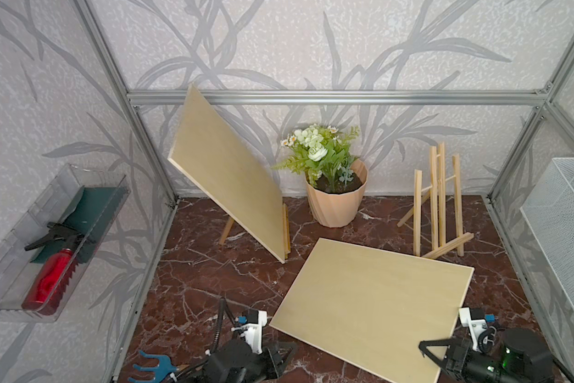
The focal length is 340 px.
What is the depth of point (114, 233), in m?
0.95
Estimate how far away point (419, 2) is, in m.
0.81
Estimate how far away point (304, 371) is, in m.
0.85
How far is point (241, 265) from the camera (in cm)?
104.8
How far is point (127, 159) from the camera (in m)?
1.01
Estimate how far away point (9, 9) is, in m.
0.62
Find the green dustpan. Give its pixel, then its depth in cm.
(88, 220), 72.6 cm
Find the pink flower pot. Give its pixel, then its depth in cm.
(329, 210), 104.0 cm
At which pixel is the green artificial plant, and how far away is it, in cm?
(326, 154), 93.3 cm
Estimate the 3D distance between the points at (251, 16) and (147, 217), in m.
0.70
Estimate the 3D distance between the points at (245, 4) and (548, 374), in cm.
96.8
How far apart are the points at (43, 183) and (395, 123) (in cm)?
91.6
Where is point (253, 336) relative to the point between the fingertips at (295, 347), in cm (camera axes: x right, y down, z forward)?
-8.5, -4.3, -5.8
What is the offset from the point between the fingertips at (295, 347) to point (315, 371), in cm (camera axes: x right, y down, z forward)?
4.5, 8.7, 7.3
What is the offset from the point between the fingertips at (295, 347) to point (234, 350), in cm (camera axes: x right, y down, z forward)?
-9.6, -5.8, -17.4
